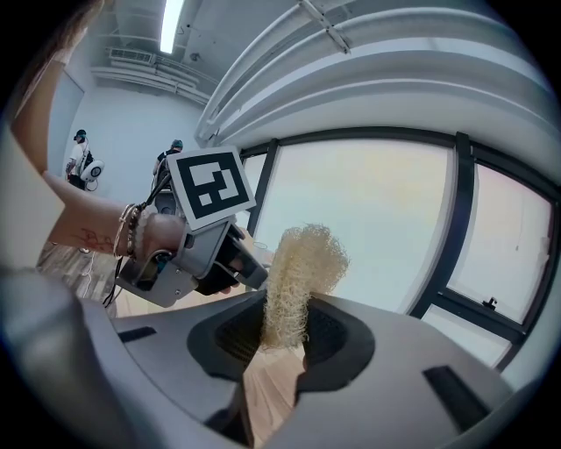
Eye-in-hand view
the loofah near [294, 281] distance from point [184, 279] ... 97 millimetres
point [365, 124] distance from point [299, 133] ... 659 millimetres
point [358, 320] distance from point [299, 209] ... 1146 millimetres
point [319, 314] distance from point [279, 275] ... 39 millimetres
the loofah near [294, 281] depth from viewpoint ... 94 millimetres
